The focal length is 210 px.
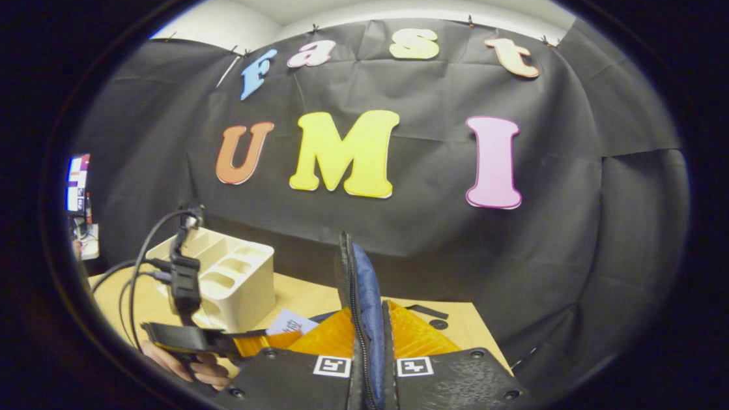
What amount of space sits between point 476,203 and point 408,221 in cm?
19.8

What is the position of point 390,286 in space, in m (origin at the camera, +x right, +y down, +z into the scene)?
(0.082, 0.289, 0.627)

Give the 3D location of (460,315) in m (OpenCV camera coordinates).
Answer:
(0.296, 0.375, 0.525)

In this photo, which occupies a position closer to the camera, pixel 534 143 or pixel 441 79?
pixel 534 143

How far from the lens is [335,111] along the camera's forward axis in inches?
26.58

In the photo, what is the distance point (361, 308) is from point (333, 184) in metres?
0.580

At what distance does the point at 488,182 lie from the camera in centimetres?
49.8

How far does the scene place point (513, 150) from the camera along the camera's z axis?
1.534 feet

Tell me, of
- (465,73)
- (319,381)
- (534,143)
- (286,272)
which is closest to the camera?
(319,381)

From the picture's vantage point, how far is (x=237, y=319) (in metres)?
0.316

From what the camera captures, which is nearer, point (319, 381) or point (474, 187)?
point (319, 381)

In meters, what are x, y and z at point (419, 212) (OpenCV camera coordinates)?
(0.152, 0.022, 0.580)

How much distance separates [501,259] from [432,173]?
1.154 feet

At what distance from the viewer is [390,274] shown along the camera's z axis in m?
0.618

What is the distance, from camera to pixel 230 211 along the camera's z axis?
78.4 cm

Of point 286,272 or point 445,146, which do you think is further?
point 286,272

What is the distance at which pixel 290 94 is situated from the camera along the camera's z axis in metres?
0.737

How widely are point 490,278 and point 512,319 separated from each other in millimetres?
216

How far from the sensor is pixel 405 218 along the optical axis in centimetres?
59.4

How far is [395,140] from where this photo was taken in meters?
0.611

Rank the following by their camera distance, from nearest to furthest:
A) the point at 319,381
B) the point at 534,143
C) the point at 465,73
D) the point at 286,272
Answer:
the point at 319,381
the point at 534,143
the point at 465,73
the point at 286,272

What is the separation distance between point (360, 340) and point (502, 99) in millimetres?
747

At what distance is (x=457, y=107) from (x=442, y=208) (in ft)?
1.189
